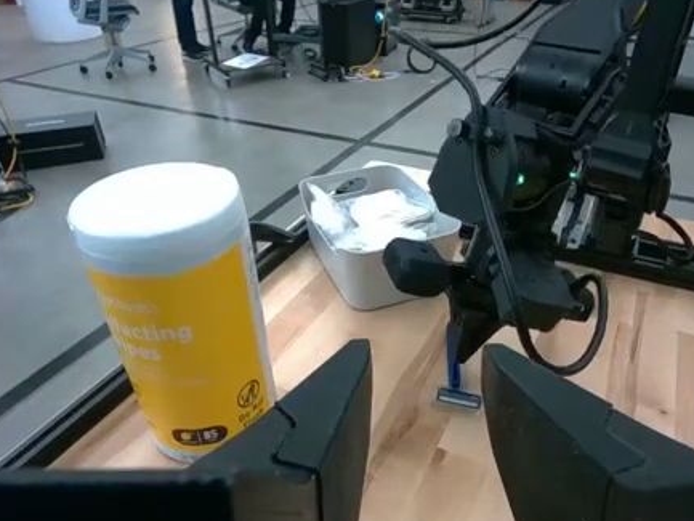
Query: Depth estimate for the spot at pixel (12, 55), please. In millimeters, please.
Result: 4878
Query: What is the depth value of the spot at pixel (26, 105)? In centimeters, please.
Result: 389.9
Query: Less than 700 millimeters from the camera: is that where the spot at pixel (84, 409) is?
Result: yes
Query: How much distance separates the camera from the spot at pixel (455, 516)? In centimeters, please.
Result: 36.6
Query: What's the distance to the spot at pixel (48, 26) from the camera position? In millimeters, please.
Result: 4889
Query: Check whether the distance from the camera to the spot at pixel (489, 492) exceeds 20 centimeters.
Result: yes
